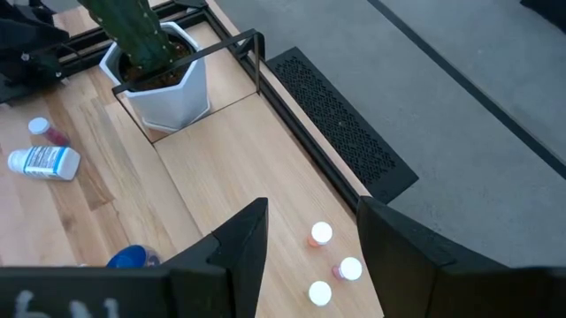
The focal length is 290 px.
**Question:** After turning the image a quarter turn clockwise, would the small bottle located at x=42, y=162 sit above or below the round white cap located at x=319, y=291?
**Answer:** Above.

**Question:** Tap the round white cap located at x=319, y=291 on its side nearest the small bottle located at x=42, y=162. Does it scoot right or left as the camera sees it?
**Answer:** Right.

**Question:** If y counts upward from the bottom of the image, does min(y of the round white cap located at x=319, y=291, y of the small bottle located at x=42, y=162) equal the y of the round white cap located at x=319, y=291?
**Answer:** Yes.

